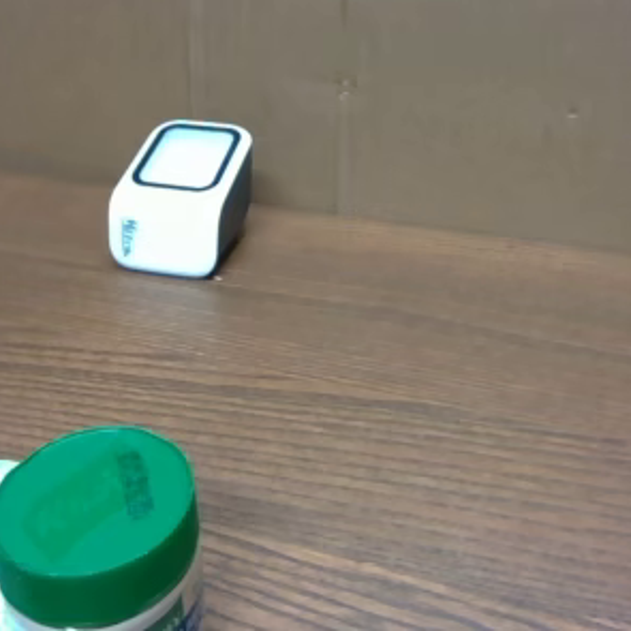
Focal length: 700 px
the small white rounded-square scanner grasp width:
105 mm
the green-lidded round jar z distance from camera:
223 mm
